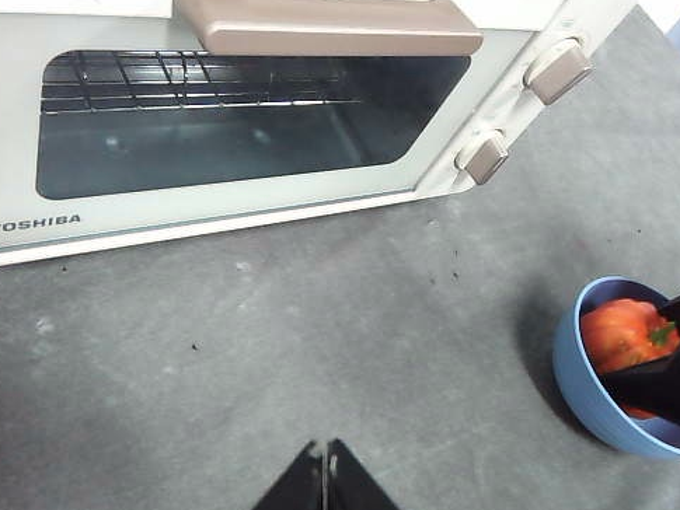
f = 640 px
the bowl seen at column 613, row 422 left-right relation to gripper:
Right.
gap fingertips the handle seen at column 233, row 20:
15.8 cm.
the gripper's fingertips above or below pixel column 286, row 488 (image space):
Above.
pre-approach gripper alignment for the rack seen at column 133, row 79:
Left 12.1 cm / up 6.6 cm.
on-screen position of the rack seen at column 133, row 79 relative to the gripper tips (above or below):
Above.
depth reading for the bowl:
41.1 cm.
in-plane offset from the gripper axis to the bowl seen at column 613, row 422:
Right 18.4 cm / down 14.1 cm.
